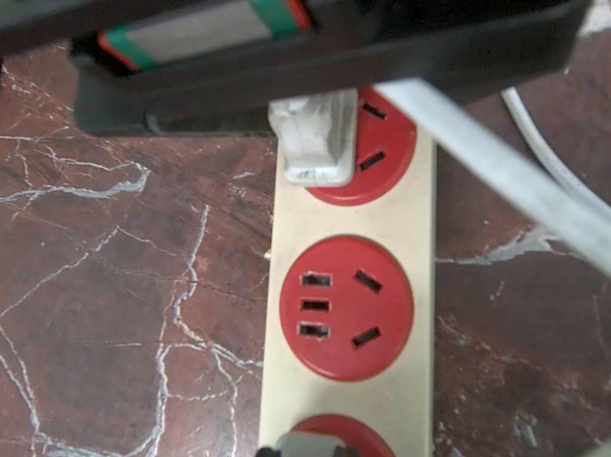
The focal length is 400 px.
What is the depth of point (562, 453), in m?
0.120
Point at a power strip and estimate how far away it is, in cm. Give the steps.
Position in the image: (385, 401)
Opposite edges: (266, 322), (433, 325)
Span in the image = √((433 - 266)² + (325 - 322)²) = 167 px
Real span ≈ 4.7 cm
Distance = focal length · real span / span in the image = 400 · 4.7 / 167 = 11.3 cm
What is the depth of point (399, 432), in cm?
10.4
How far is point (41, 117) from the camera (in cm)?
18.7
